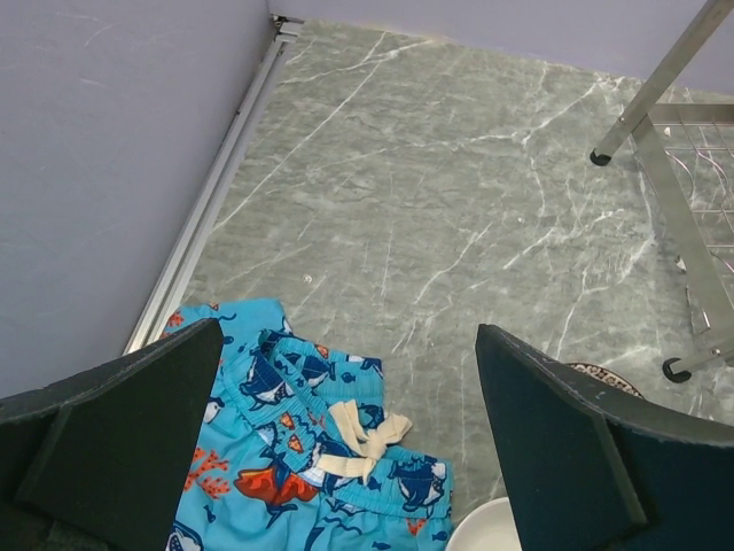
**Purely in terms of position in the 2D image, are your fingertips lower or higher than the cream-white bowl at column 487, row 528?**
higher

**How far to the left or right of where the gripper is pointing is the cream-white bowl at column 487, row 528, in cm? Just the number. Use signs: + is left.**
-9.7

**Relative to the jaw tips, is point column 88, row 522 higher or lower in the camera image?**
lower

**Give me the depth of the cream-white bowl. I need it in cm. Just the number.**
33.1

